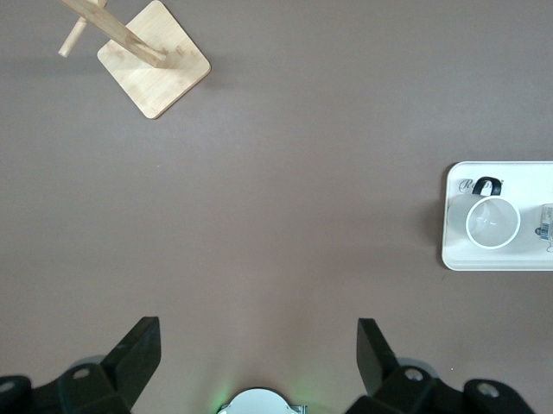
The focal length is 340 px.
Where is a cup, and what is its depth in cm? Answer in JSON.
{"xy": [486, 219], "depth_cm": 66.8}
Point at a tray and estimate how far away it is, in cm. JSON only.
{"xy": [527, 180], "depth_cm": 65.6}
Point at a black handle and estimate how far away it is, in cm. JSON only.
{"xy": [496, 185], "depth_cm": 63.8}
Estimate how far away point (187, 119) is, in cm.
65.5
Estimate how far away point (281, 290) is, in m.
0.70
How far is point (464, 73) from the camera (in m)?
0.63
